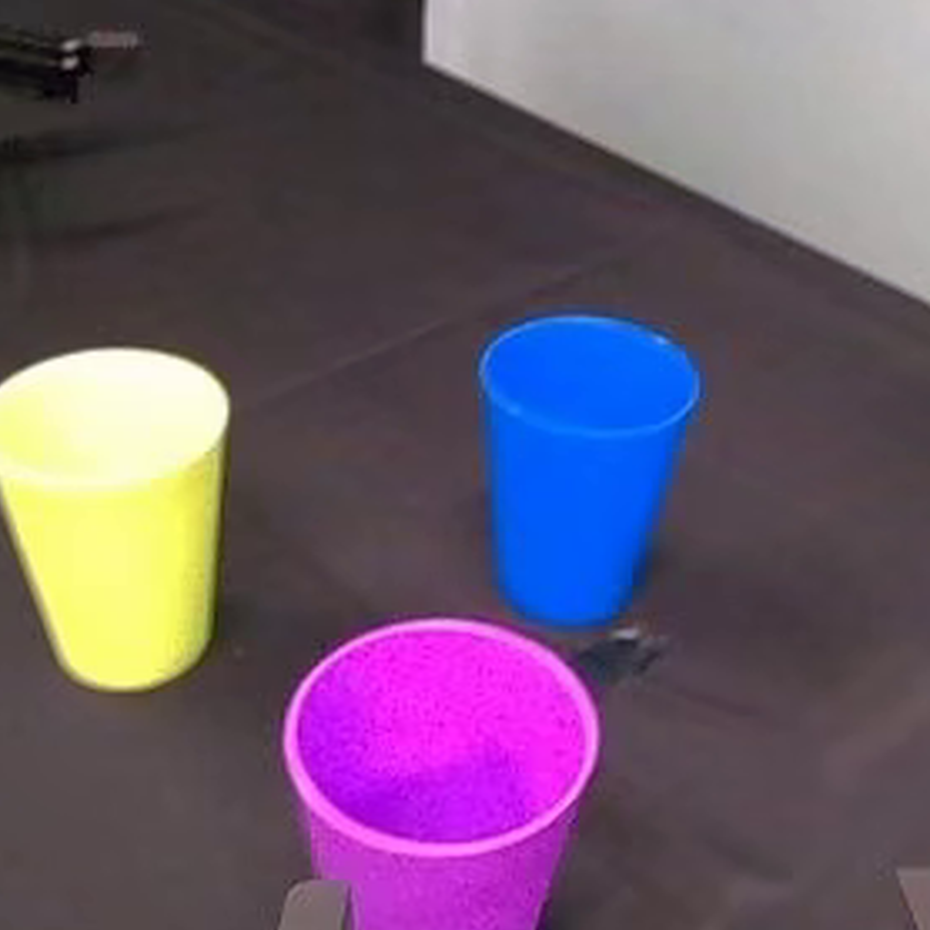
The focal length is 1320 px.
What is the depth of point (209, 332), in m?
0.54
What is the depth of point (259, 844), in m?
0.34
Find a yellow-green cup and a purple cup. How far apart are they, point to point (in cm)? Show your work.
Yellow-green cup: at (108, 516), depth: about 33.0 cm
Purple cup: at (443, 817), depth: about 32.6 cm
Offset across the image: about 11.2 cm
Depth offset = 33.0 - 32.6 = 0.4 cm
Total distance = sqrt(offset across the image^2 + depth offset^2) = sqrt(11.2^2 + 0.4^2) = 11.2 cm
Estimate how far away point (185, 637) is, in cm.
37.9
